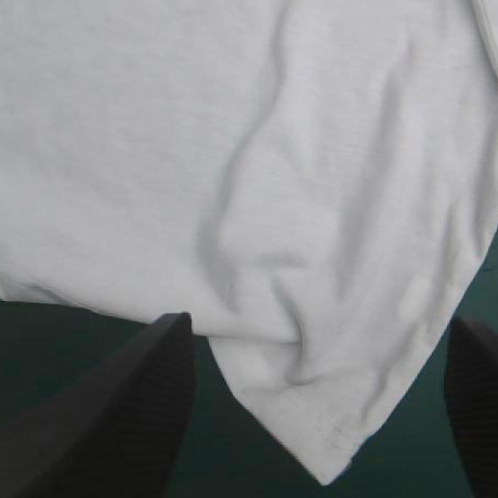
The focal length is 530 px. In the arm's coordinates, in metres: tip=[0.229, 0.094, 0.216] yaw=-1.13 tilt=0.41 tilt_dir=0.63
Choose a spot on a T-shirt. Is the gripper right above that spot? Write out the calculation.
T-shirt: at (283, 159)
Where the gripper would land: (337, 292)
Gap right in the picture ≈ -0.027 m
Gap up in the picture ≈ 0.062 m
Picture right, in the arm's axes = (cos(yaw), sin(yaw)) = (cos(-1.13), sin(-1.13)) = (0.427, -0.904)
Picture up, in the arm's axes = (-sin(yaw), cos(yaw)) = (0.904, 0.427)
Move = gap right * picture right + gap up * picture up = -0.027 * (0.427, -0.904) + 0.062 * (0.904, 0.427) = (0.045, 0.051) m
New position = tip + move = (0.229, 0.094) + (0.045, 0.051) = (0.274, 0.145) m
Distance to move = sqrt(0.045^2 + 0.051^2) = 0.068 m
Lined up (within 0.02 m)? 0.068 >= 0.02, so no
